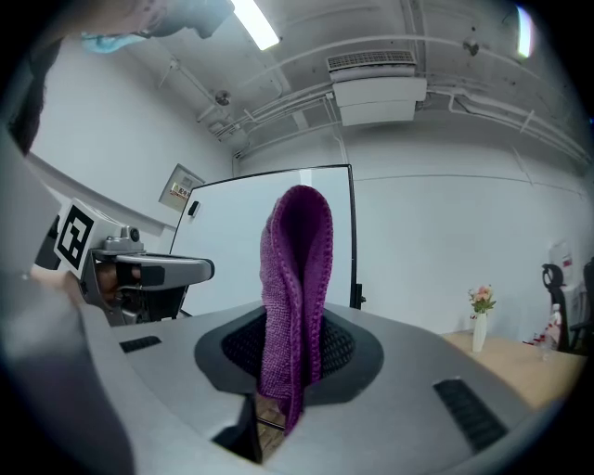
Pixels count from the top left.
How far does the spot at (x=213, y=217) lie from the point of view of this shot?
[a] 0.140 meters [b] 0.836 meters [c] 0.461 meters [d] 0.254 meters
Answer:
b
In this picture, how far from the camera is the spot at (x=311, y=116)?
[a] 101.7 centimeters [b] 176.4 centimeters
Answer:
b
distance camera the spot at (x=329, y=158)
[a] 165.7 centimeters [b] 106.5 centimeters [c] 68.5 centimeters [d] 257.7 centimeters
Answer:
a
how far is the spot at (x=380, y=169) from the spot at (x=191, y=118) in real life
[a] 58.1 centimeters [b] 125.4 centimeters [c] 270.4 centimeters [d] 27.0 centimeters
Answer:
c
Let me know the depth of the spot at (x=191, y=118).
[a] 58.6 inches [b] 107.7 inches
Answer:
a
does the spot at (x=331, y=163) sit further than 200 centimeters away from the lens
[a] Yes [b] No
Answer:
b
